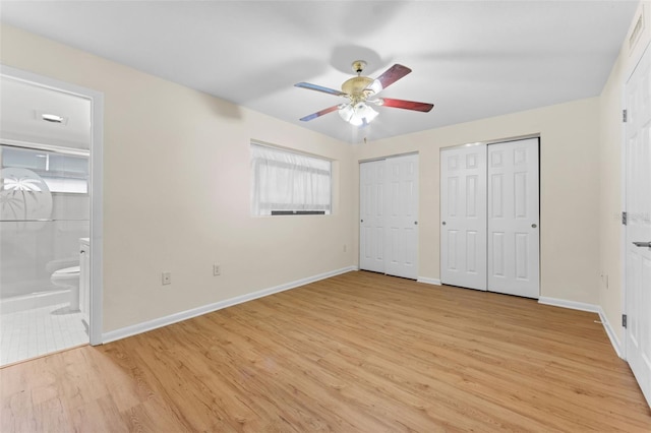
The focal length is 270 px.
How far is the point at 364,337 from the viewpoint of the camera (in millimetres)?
2410

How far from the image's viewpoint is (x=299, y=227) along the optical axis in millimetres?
4160

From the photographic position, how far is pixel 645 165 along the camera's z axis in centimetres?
162

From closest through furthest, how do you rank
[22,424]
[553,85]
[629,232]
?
[22,424]
[629,232]
[553,85]

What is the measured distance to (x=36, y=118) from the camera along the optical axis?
10.8 feet

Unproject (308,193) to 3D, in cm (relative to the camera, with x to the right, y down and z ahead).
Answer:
(-28, -38, 450)

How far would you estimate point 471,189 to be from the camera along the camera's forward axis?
392 centimetres

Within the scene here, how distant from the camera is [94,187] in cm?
225

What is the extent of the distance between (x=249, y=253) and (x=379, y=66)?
2538 millimetres

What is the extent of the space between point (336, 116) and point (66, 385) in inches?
141

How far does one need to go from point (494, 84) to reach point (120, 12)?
3.18 meters

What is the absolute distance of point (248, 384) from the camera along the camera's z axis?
1.74 metres

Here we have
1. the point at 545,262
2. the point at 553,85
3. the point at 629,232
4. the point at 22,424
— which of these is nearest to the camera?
the point at 22,424

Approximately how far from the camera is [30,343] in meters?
2.34

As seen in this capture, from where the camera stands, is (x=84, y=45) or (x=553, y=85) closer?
(x=84, y=45)

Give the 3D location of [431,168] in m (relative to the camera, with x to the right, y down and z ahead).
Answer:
(1.65, -0.75, 4.22)

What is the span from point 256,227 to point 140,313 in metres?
1.52

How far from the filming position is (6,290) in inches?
136

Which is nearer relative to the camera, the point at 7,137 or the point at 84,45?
the point at 84,45

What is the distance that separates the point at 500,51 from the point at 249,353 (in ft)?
10.1

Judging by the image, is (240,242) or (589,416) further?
(240,242)

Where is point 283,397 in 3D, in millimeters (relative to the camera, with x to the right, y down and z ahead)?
(-251, 1080, 1618)

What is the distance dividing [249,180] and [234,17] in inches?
74.7
